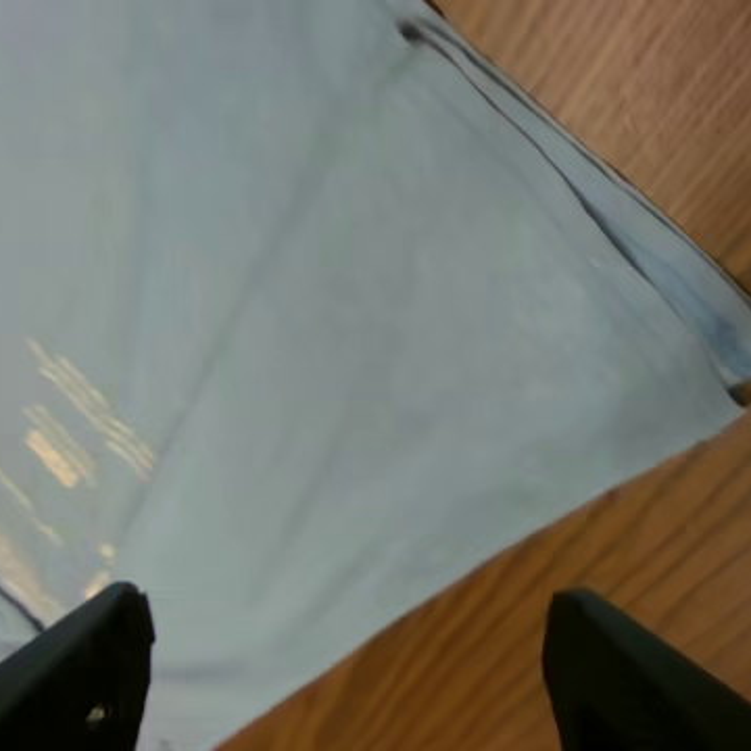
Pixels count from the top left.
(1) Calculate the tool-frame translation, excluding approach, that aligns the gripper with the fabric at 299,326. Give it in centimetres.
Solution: left: 2.0 centimetres, then down: 2.5 centimetres
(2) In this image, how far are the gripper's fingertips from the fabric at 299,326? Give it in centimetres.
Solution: 18.7 centimetres
